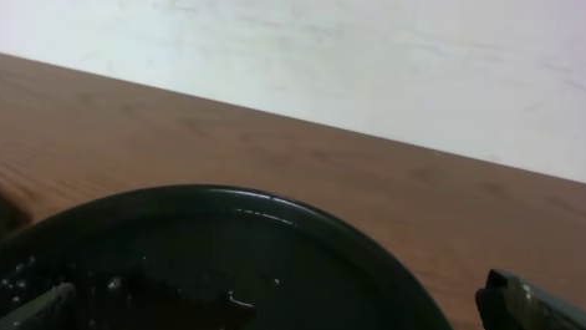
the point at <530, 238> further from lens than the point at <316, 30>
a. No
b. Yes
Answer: a. No
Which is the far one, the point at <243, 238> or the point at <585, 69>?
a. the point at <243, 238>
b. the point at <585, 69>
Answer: b. the point at <585, 69>
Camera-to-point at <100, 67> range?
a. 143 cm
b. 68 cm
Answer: b. 68 cm
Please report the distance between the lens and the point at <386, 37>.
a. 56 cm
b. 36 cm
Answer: a. 56 cm
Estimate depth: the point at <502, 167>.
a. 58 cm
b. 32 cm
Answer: a. 58 cm
